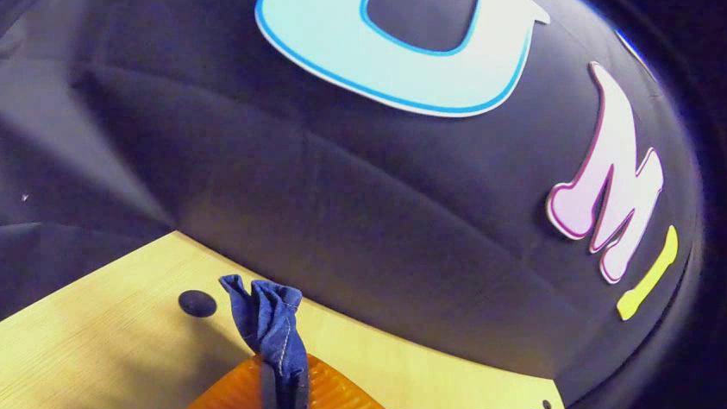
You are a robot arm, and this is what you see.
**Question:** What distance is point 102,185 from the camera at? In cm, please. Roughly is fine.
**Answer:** About 30 centimeters.

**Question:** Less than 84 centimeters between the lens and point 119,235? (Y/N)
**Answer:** Y.

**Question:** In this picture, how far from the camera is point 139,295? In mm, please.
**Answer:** About 237 millimeters.

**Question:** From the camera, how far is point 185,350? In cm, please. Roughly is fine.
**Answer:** About 21 centimeters.

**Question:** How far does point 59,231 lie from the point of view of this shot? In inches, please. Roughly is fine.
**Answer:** About 10 inches.

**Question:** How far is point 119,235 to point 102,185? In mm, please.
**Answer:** About 116 millimeters.

